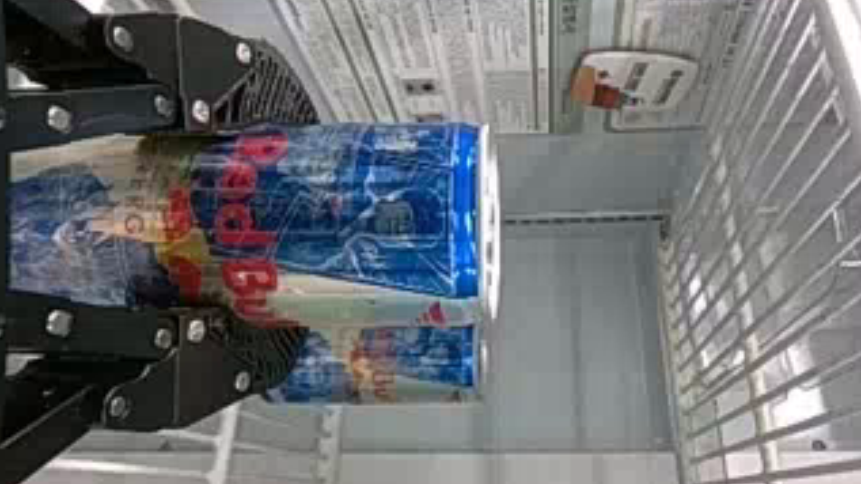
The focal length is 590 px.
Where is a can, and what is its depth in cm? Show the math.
Location: (319, 227)
Edges: (253, 129), (253, 322)
Apparent size = 322 - 129 = 193 px
True size ~ 5.0 cm
Distance = focal length * true size / apparent size = 590 * 5.0 / 193 = 15.3 cm
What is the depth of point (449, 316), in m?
0.147
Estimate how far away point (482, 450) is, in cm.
47.1
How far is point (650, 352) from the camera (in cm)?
50.1
